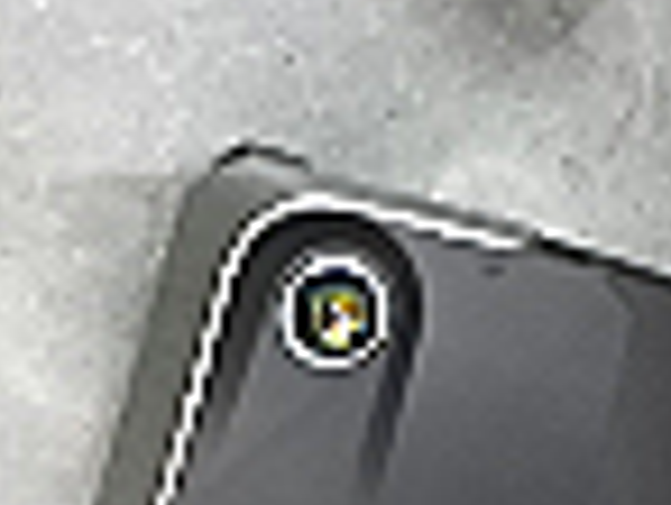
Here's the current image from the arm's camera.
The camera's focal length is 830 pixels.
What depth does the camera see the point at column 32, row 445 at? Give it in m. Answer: 0.683
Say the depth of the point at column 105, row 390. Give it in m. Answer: 0.690
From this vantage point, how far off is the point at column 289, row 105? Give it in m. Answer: 0.694
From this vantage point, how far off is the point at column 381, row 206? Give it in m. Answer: 0.446
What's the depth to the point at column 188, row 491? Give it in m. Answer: 0.411
